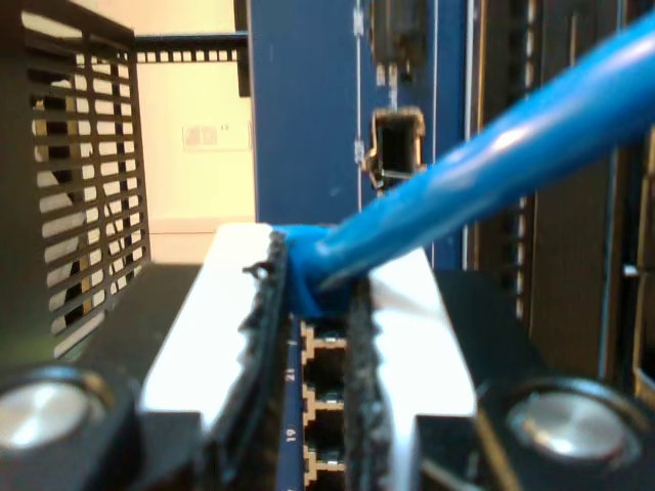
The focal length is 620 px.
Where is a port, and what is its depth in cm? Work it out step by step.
Position in the image: (394, 158)
Edge pixels: (371, 149), (422, 151)
Apparent span = sqrt((422 - 371)^2 + (151 - 149)^2) = 51 px
Actual span ≈ 1.1 cm
Distance = focal length * actual span / apparent span = 620 * 1.1 / 51 = 13.4 cm
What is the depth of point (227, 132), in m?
2.70
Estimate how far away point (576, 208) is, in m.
0.13
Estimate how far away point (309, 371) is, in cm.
14.4
